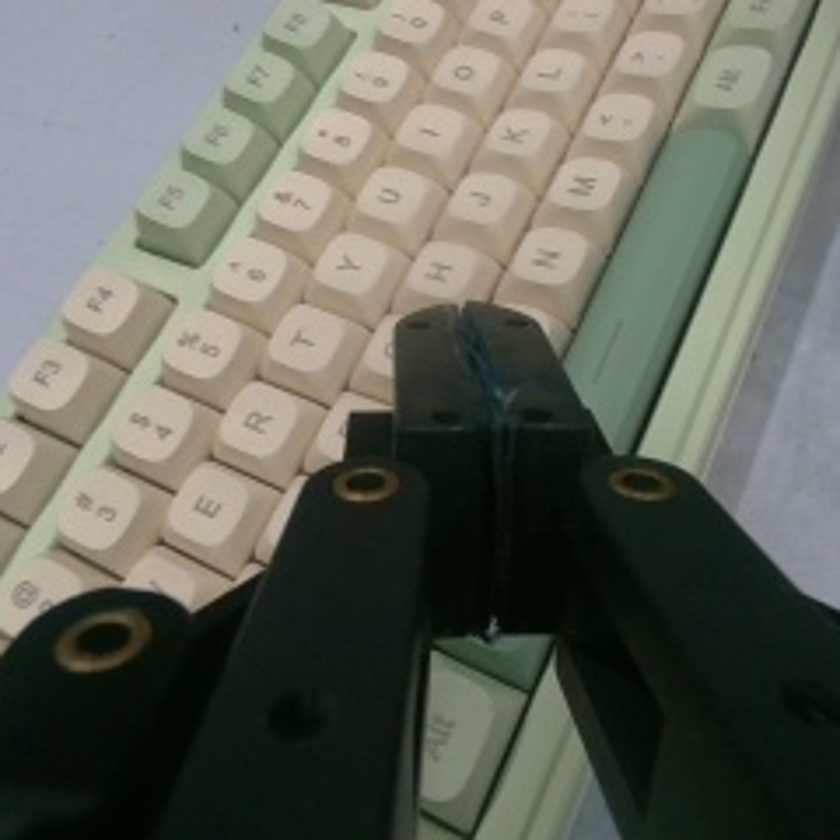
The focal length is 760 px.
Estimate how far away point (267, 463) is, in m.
0.143
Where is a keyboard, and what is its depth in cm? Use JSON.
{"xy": [540, 155], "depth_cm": 16.1}
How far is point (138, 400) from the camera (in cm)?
15.0
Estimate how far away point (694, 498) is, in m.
0.076
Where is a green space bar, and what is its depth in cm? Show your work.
Position in the image: (628, 337)
Edges: (610, 264), (694, 300)
Size in pixels = sqrt((694 - 610)**2 + (300 - 264)**2) = 91 px
Actual size ~ 1.7 cm
Depth = focal length * actual size / size in pixels = 760 * 1.7 / 91 = 14.2 cm
